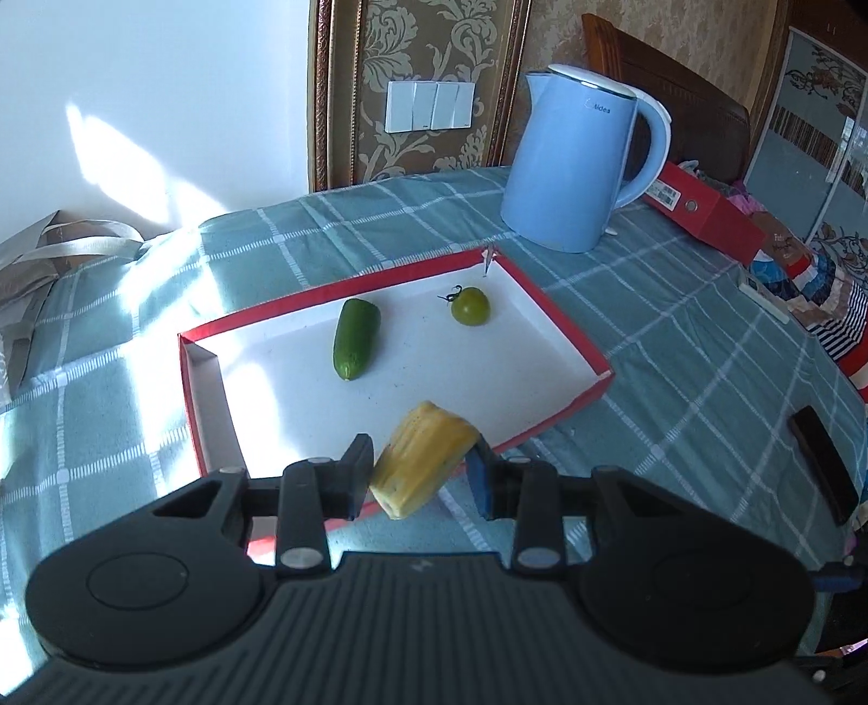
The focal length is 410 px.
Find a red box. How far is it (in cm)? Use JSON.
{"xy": [711, 209], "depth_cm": 52.8}
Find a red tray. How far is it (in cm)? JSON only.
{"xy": [565, 410], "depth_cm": 28.2}
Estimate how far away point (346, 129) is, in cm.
54.5
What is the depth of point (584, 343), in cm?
33.3
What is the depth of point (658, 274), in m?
0.503
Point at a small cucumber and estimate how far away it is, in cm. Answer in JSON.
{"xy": [356, 338], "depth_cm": 30.7}
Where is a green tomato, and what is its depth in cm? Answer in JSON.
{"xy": [471, 307], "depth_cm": 35.4}
